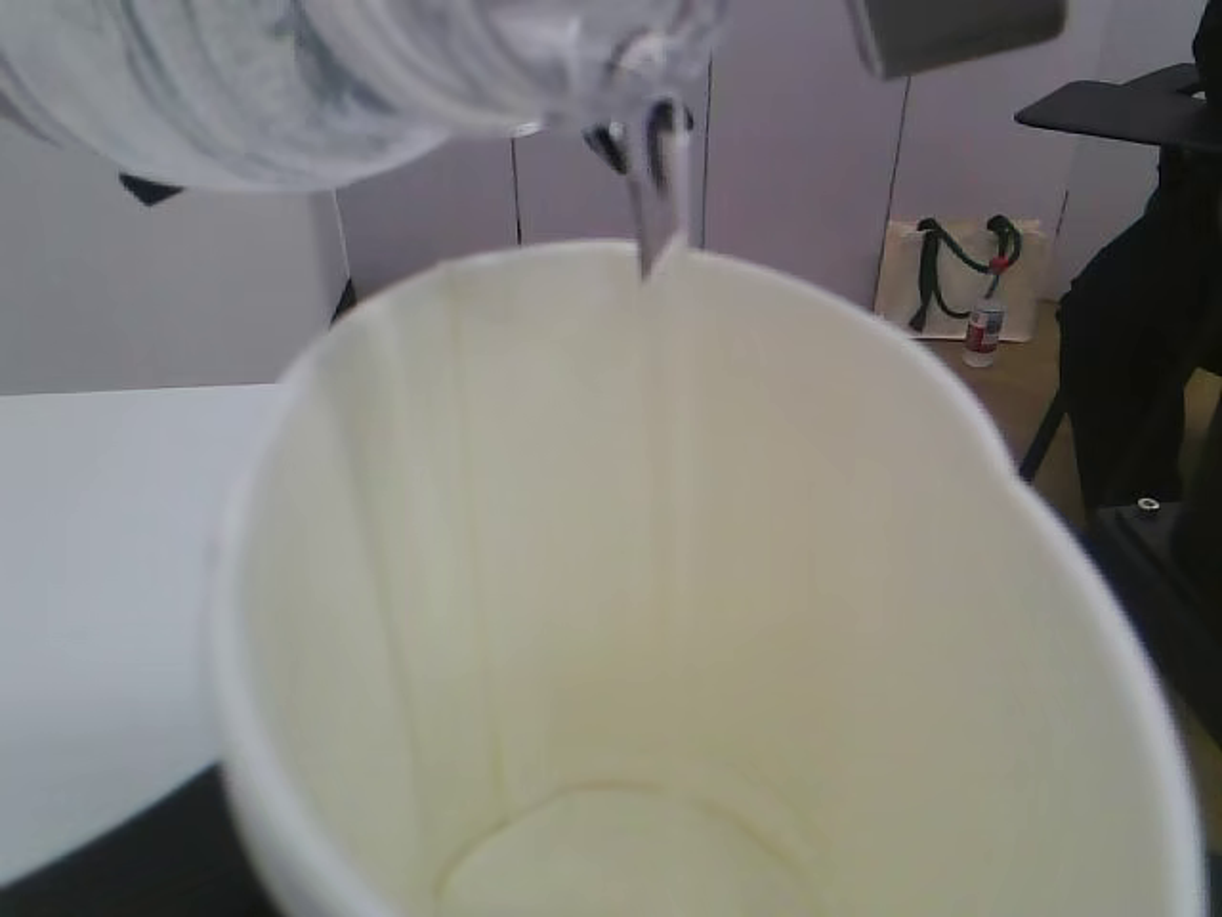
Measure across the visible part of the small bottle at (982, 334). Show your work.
True size ≈ 15.0 cm
Endpoints: (976, 368), (990, 298)
Size in the image = √((990 − 976)² + (368 − 298)²) = 71 px
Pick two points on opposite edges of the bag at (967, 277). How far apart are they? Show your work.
True size ≈ 33.4 cm
Endpoints: (881, 275), (1042, 280)
Size in the image = √((1042 − 881)² + (280 − 275)²) = 161 px
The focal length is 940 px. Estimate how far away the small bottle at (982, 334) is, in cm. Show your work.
Depth = focal length × true size / size in the image = 940 × 15.0 / 71 = 198.6 cm
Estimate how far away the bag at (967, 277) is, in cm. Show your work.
Depth = focal length × true size / size in the image = 940 × 33.4 / 161 = 195.0 cm
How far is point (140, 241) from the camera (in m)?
1.08
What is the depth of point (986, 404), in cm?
183.0
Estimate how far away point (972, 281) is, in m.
2.01
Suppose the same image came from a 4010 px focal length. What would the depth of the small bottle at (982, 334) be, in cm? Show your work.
Depth = focal length × true size / size in the image = 4010 × 15.0 / 71 = 847.2 cm
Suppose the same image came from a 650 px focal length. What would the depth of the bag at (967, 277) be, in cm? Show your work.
Depth = focal length × true size / size in the image = 650 × 33.4 / 161 = 134.8 cm
